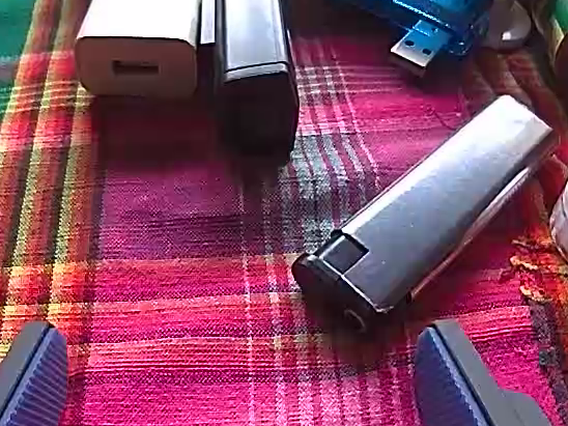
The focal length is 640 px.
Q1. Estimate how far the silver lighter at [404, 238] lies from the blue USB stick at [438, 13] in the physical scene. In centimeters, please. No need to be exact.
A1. 8

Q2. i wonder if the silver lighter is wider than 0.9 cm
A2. yes

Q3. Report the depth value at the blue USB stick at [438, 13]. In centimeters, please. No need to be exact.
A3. 18

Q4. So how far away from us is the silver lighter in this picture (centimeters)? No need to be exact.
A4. 13

